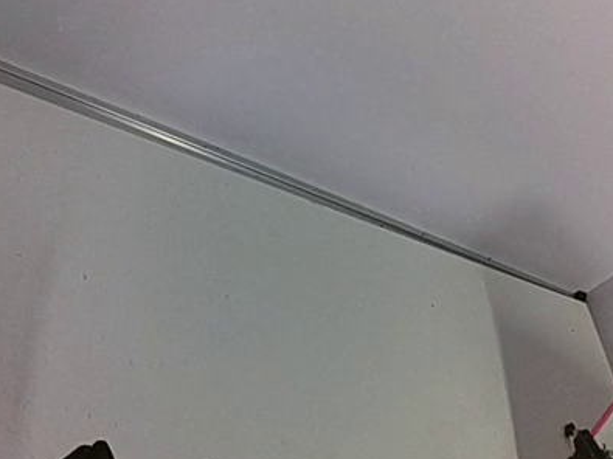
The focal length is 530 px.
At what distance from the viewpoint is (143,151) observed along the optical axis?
50.5 centimetres

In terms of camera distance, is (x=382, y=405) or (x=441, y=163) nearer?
(x=382, y=405)

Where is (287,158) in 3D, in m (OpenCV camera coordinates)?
(-0.022, -0.083, 0.618)

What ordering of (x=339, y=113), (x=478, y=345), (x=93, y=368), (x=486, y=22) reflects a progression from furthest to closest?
1. (x=478, y=345)
2. (x=339, y=113)
3. (x=486, y=22)
4. (x=93, y=368)

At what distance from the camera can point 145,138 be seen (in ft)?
1.688

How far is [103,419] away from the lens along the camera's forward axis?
33.9cm

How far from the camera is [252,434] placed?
0.398m

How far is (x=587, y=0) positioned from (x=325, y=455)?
0.516 metres

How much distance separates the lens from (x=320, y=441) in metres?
0.429

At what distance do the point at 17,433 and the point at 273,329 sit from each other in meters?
0.244

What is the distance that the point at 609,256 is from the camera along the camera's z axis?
0.856 m

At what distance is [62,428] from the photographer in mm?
317

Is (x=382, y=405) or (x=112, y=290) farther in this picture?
(x=382, y=405)

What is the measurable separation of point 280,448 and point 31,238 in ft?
0.851

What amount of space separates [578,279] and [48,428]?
910mm

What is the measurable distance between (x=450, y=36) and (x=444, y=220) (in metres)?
0.302

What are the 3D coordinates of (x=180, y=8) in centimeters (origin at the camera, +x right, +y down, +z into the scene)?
(-12.0, -20.6, 45.8)

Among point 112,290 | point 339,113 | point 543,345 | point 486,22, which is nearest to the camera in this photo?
point 112,290

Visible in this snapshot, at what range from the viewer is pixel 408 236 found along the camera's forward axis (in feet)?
2.331

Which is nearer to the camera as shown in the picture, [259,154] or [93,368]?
[93,368]

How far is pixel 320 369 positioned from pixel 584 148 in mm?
458

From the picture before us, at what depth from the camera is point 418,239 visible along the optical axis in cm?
72.4

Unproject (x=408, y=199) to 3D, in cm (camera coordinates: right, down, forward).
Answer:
(13.5, -4.0, 68.9)
